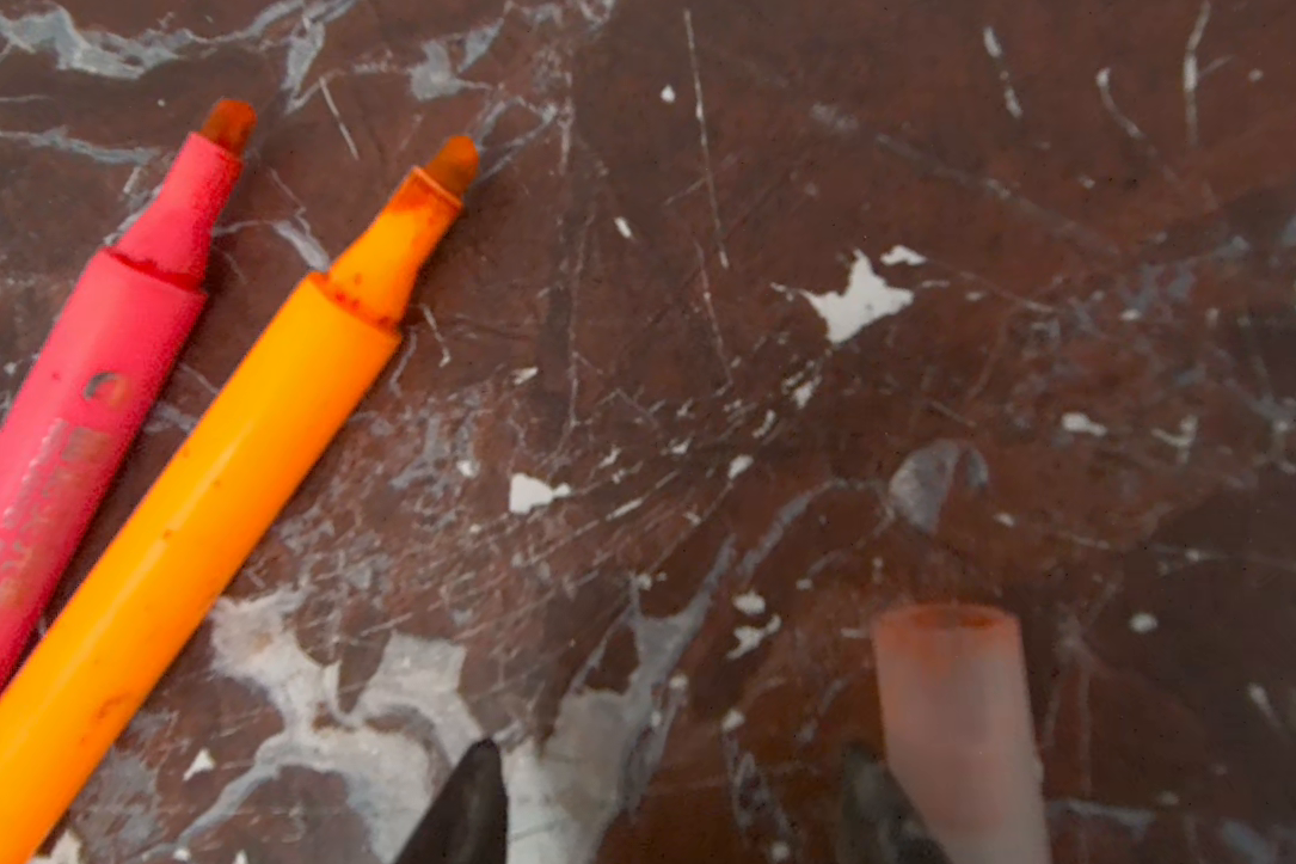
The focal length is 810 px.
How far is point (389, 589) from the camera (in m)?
0.11
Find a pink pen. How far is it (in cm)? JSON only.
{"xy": [134, 305], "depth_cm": 11.4}
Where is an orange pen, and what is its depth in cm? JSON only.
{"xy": [325, 345], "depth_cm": 10.6}
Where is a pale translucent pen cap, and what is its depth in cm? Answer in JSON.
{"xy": [954, 688], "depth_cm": 9.6}
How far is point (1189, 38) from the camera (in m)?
0.10
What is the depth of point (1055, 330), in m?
0.10
